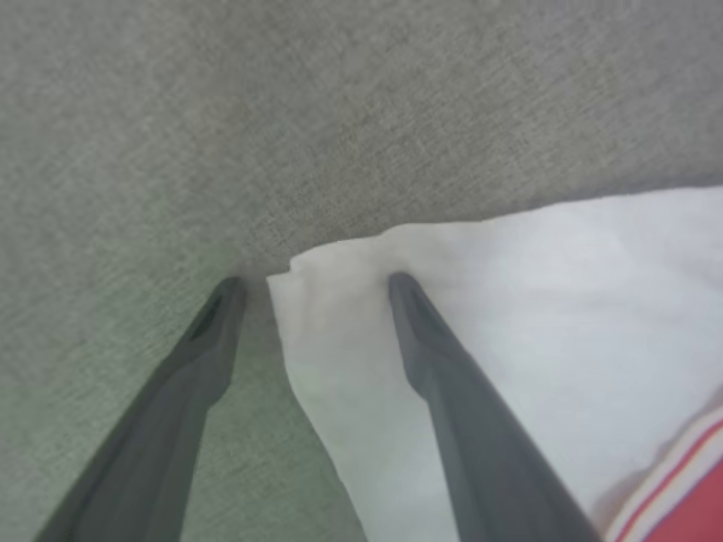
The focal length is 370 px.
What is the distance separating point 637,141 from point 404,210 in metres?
0.065

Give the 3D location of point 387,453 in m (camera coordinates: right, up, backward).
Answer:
(0.008, -0.057, -0.116)

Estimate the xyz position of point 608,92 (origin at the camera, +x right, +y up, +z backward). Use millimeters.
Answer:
(64, 47, -95)

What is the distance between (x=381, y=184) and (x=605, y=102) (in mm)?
62

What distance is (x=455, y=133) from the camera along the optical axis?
9.5 cm

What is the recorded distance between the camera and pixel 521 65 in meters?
0.093

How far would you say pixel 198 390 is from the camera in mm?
76

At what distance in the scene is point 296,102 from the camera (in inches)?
3.59

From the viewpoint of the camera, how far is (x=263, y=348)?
10.5 centimetres

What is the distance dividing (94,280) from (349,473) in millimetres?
96

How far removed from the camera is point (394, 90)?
92 mm

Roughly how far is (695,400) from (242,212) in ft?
0.495

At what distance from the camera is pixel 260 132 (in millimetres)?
92

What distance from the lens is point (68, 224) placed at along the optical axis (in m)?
0.094

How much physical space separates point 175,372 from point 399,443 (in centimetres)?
7.3

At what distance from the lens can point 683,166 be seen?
101 mm

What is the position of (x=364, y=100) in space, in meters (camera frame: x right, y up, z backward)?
(0.001, 0.044, -0.092)

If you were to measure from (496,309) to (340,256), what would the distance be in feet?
0.152
